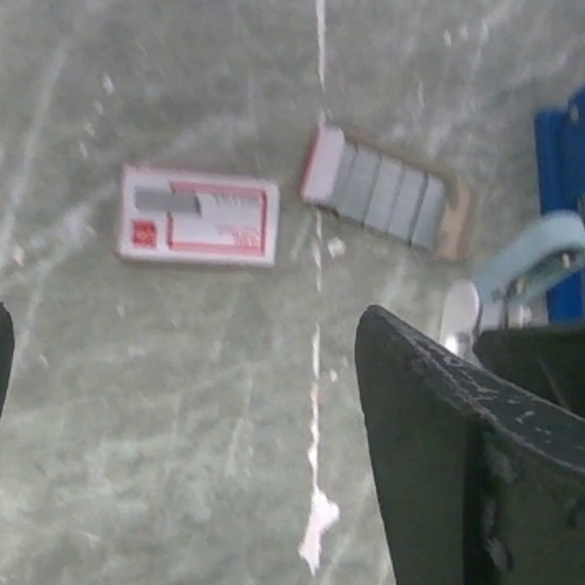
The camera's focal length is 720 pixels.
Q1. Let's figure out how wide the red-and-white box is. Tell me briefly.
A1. roughly 3.8 centimeters

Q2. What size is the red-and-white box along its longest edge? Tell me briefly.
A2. About 6.9 centimeters, I think.

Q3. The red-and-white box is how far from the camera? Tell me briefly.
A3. The camera is 30.5 centimeters from the red-and-white box.

